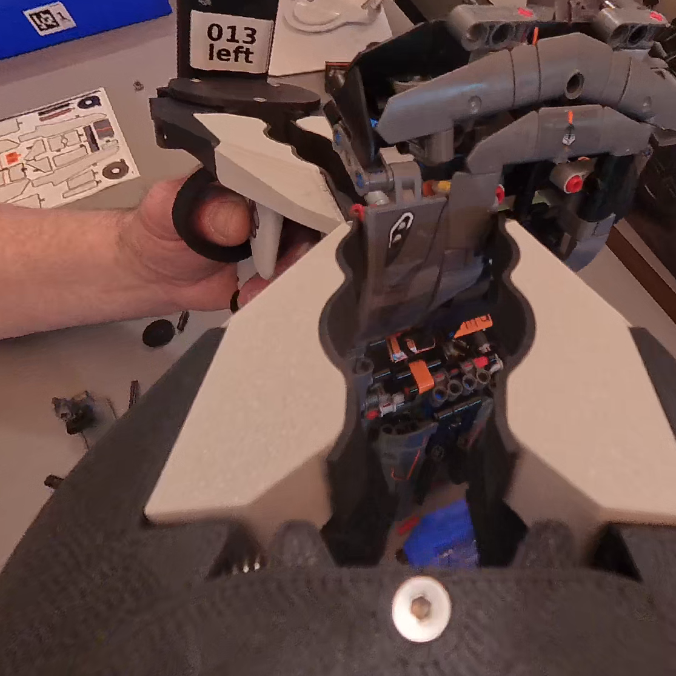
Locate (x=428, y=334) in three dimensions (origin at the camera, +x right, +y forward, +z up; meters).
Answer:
(0.031, 0.157, 0.002)

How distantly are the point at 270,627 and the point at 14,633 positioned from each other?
2.8cm

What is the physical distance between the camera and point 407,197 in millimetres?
117

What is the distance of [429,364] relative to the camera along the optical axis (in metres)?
0.161

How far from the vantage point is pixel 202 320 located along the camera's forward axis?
0.429 m

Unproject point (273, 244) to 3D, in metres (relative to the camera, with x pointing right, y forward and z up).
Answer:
(-0.024, 0.203, 0.040)

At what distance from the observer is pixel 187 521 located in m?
0.069

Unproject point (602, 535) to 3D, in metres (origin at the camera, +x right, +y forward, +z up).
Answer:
(0.035, 0.062, -0.025)

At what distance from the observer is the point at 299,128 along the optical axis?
21.1 cm

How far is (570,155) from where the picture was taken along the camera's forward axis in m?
0.119

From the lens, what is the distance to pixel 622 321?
0.086m

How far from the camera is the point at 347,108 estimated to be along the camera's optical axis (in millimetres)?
118

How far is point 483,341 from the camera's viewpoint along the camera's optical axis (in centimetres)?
16.3
